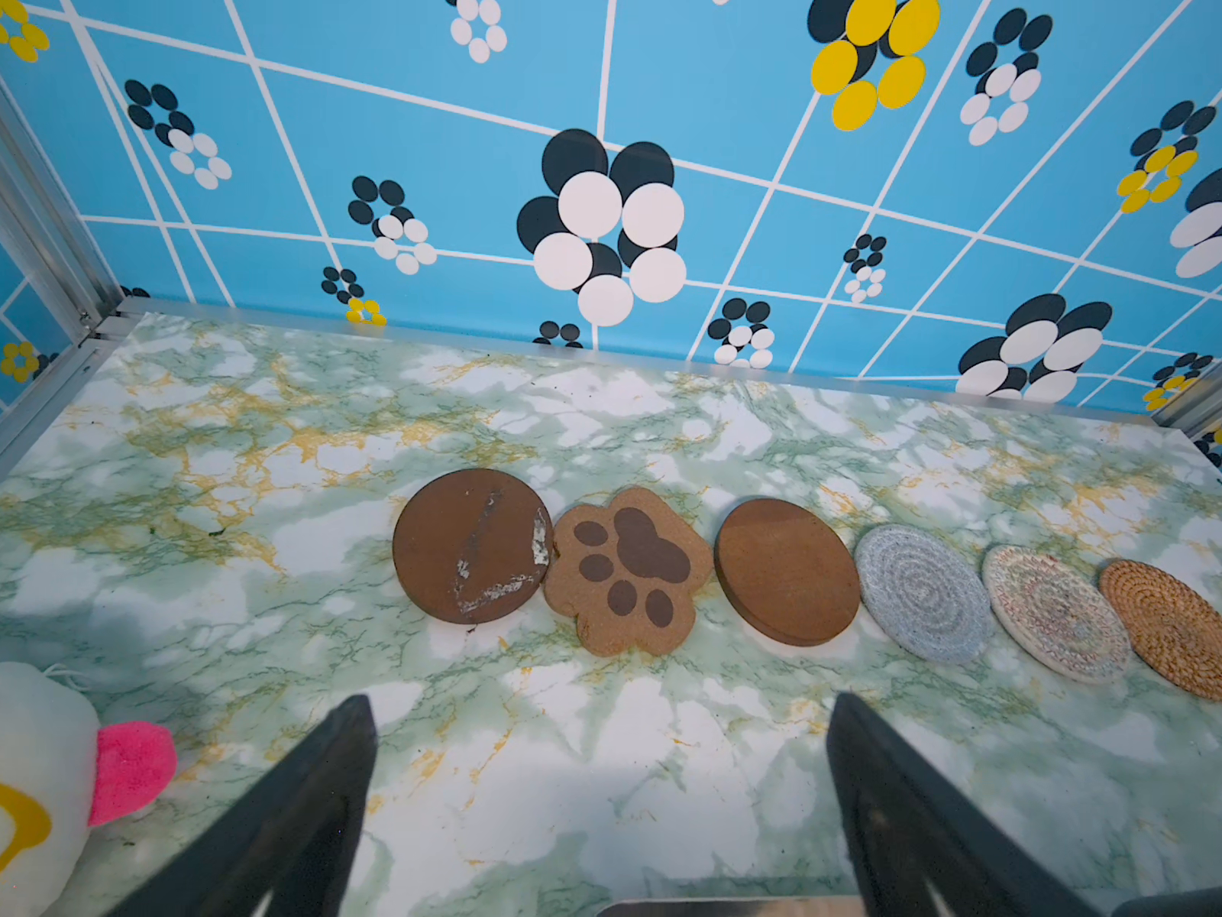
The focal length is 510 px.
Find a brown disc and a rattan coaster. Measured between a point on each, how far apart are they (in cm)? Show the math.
Brown disc: at (472, 533), depth ≈ 37.2 cm
Rattan coaster: at (1052, 609), depth ≈ 40.6 cm
Difference across the image ≈ 45.5 cm
Depth difference = 40.6 − 37.2 = 3.4 cm
Total distance = √(difference across the image² + depth difference²) = √(45.5² + 3.4²) = 45.6 cm
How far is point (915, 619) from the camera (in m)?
0.385
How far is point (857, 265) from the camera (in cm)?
50.2
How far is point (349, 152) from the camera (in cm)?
41.6
